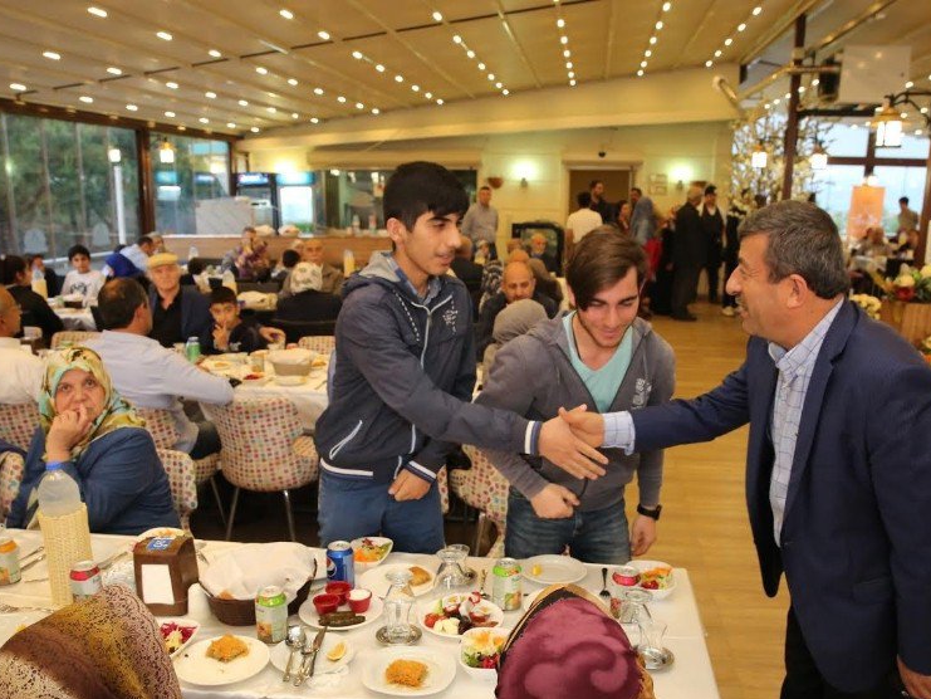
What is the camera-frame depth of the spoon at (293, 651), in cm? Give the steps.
Edge pixels: (297, 625), (290, 682)
Physical span parallel to the image plane ~ 13.5 cm
Apparent span = sqrt((297 - 290)**2 + (682 - 625)**2) = 57 px
Focal length ~ 770 px
Distance from the camera = focal length * physical span / apparent span = 770 * 13.5 / 57 = 182.4 cm
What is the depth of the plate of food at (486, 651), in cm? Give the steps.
Edge pixels: (483, 627), (483, 680)
Physical span parallel to the image plane ~ 12.4 cm
Apparent span = 680 - 627 = 53 px
Distance from the camera = focal length * physical span / apparent span = 770 * 12.4 / 53 = 180.2 cm
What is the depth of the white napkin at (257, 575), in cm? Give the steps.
Edge pixels: (199, 571), (315, 571)
Physical span parallel to the image plane ~ 30.0 cm
Apparent span = 315 - 199 = 116 px
Distance from the camera = focal length * physical span / apparent span = 770 * 30.0 / 116 = 199.1 cm
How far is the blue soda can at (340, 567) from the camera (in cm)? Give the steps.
Edge pixels: (339, 541), (341, 582)
Physical span parallel to the image plane ~ 10.9 cm
Apparent span = sqrt((341 - 339)**2 + (582 - 541)**2) = 41 px
Distance from the camera = focal length * physical span / apparent span = 770 * 10.9 / 41 = 204.7 cm
